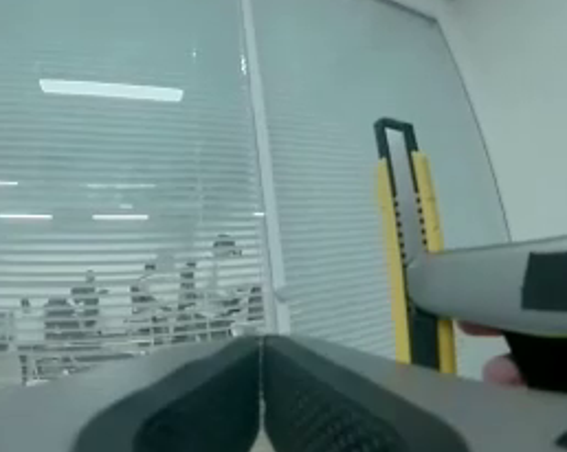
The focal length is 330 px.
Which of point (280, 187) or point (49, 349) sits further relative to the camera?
point (280, 187)

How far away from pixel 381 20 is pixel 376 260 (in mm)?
1059

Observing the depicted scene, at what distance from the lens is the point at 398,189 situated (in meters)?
0.155

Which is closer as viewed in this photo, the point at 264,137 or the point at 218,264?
the point at 218,264

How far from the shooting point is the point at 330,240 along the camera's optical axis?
0.878 meters

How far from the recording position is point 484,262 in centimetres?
11.1

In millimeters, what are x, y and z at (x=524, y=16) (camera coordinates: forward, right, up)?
(1169, 1138, 922)

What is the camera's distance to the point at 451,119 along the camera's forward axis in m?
1.288

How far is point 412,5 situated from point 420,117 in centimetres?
73.7

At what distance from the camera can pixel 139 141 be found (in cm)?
71.0

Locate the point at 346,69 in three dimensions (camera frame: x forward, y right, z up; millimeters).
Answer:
(1071, 227, 545)

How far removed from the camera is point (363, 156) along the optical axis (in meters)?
1.001

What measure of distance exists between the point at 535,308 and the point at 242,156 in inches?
30.46

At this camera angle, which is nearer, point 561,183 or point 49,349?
point 49,349

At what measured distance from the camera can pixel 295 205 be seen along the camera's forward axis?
2.799 ft

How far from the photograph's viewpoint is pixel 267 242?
79.3 cm

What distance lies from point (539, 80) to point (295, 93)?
1138 mm

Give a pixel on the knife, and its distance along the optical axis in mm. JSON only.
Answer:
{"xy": [396, 242], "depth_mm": 150}
